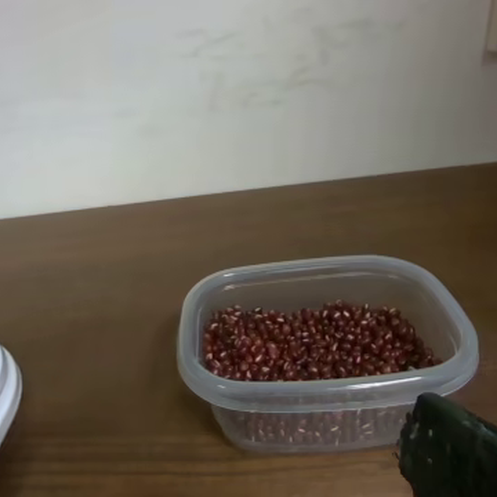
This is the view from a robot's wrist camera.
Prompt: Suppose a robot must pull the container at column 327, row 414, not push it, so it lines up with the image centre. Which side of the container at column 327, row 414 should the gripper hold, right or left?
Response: left

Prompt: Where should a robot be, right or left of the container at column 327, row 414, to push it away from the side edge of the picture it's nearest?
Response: right

